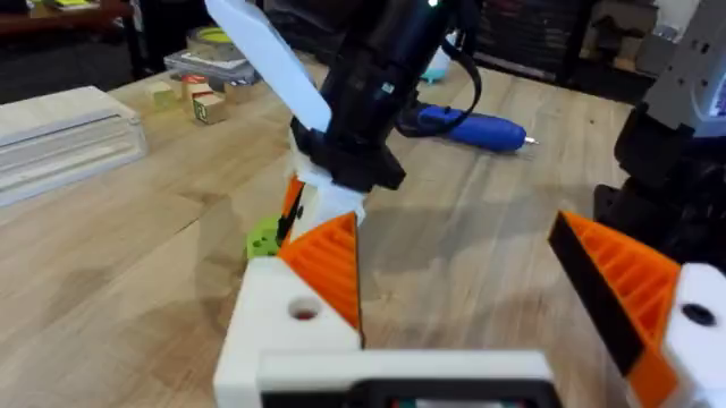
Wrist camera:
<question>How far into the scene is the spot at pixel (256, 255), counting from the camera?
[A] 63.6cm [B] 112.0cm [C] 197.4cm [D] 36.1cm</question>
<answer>D</answer>
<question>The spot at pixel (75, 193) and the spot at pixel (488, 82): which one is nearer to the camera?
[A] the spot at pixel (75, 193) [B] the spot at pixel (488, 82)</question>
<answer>A</answer>
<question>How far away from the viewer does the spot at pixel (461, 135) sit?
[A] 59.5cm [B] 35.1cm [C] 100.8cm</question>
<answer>A</answer>
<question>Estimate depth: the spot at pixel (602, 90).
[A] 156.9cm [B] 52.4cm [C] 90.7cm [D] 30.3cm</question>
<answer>A</answer>
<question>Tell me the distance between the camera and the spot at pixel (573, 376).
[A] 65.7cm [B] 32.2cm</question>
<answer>B</answer>
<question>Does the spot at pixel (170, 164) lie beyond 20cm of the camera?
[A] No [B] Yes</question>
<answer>B</answer>
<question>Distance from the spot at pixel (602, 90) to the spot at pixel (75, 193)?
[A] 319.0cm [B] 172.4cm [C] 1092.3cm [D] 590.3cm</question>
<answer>B</answer>
